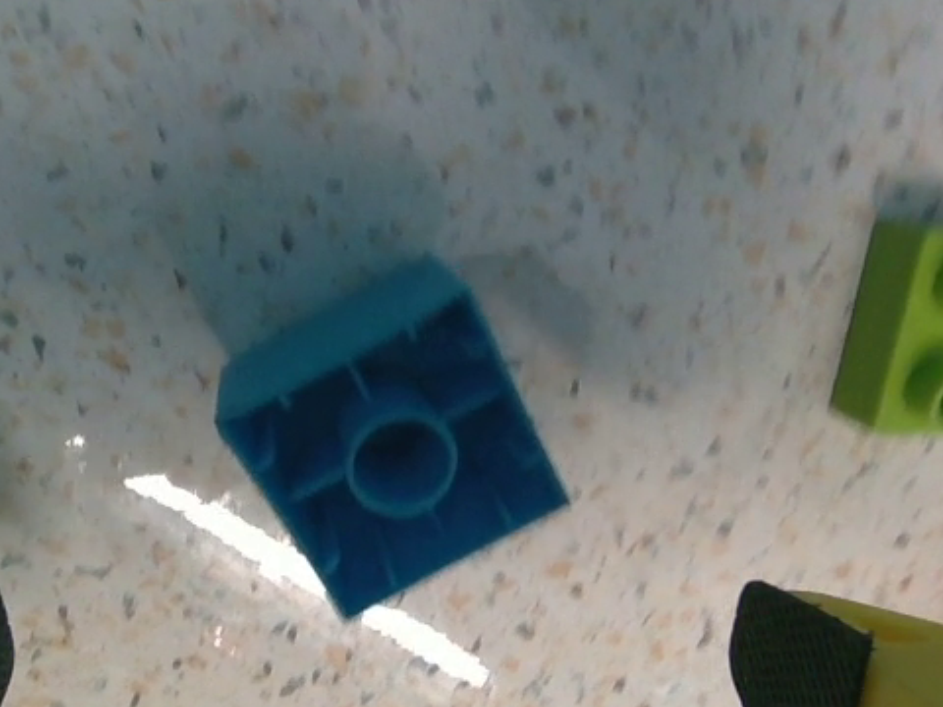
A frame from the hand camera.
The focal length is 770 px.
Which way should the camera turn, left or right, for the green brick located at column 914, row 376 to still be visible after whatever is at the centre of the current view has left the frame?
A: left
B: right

B

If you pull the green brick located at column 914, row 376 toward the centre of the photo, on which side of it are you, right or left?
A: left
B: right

A

